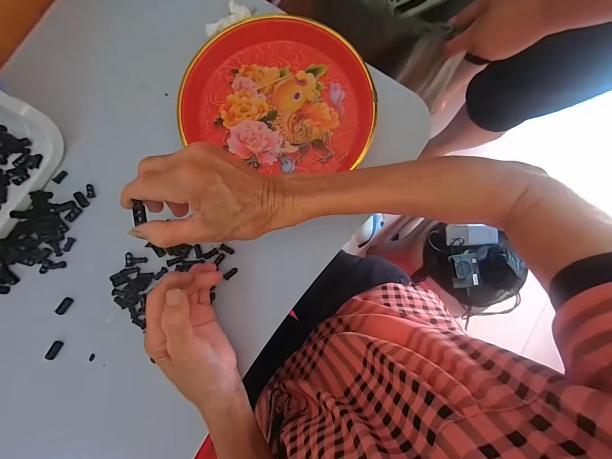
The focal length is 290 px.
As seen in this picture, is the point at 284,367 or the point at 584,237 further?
the point at 284,367

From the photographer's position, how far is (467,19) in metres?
0.38

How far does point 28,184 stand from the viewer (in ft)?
1.07

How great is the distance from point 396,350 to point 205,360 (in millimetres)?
176

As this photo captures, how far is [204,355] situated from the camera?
0.25 metres

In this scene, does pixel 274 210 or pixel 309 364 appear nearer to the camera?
pixel 274 210

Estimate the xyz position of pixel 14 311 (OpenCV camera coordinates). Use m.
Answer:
(-0.368, 0.103, 0.360)

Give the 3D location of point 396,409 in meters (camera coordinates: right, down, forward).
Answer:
(0.075, 0.149, 0.236)

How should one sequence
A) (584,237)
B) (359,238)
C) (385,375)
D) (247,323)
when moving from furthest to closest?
(359,238), (247,323), (385,375), (584,237)

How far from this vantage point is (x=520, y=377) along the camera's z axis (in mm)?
193

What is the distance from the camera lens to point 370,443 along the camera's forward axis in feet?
0.69

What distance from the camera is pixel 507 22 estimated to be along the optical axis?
34.9cm

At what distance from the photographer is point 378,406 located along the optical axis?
258mm

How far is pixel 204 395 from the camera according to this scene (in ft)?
0.83

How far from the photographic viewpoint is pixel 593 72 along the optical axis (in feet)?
1.84

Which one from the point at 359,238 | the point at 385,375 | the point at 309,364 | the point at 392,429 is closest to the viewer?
the point at 392,429

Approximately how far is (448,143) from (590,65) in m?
0.34

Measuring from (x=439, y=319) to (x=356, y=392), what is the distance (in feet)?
0.57

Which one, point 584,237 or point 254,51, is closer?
point 584,237

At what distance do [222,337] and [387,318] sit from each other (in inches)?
7.97

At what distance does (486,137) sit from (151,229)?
0.85 metres

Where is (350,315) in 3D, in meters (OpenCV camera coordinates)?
(0.065, 0.127, 0.420)

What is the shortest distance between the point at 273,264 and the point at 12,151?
1.082 feet
